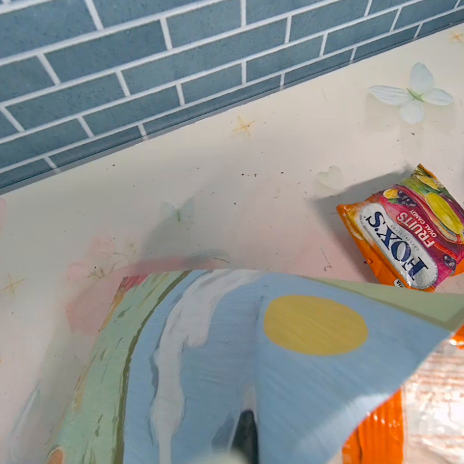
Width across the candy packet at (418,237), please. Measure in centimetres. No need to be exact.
13

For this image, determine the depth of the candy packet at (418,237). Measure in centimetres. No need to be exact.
34

